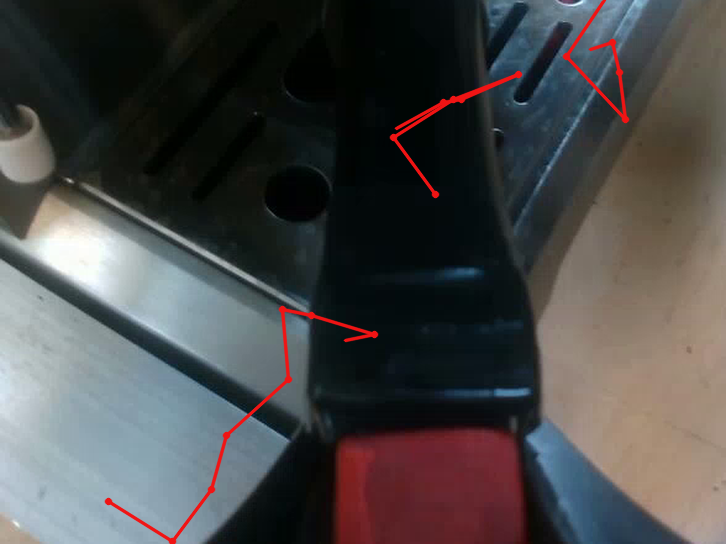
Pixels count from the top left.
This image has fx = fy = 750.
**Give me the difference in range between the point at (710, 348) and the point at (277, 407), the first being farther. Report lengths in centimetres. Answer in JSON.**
{"answer_cm": 6.3}

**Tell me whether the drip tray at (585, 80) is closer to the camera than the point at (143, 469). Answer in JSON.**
{"answer": false}

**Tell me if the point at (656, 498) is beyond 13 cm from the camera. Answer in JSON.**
{"answer": true}

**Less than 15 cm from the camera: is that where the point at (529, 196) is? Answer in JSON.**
{"answer": false}

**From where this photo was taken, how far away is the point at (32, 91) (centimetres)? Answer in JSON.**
{"answer_cm": 18.5}

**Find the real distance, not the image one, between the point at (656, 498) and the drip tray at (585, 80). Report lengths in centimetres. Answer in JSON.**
{"answer_cm": 13.3}

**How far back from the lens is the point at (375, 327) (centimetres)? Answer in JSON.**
{"answer_cm": 8.5}

